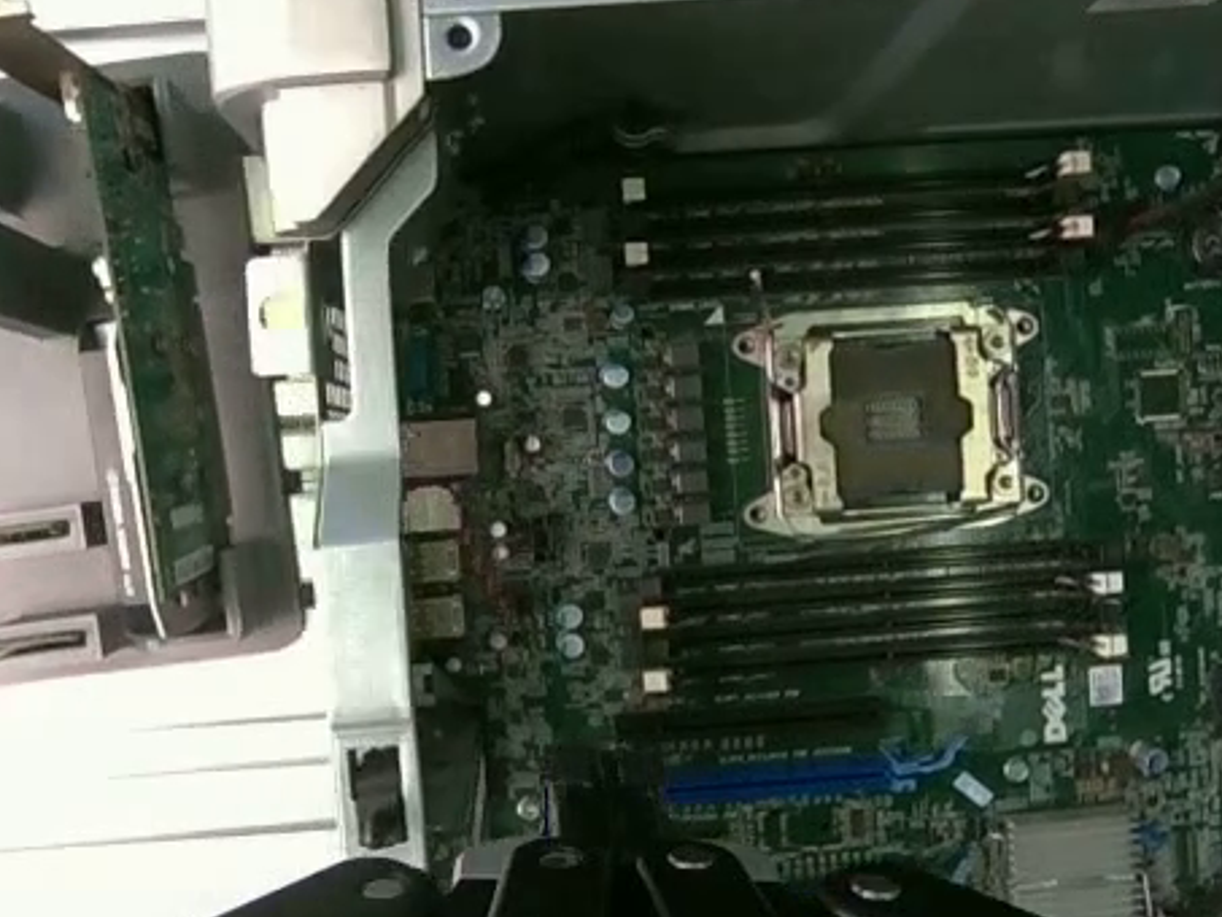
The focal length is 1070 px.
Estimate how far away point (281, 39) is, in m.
0.202
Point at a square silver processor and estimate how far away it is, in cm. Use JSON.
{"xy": [891, 397], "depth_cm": 35.3}
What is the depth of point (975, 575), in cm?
35.5
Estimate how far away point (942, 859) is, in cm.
35.9
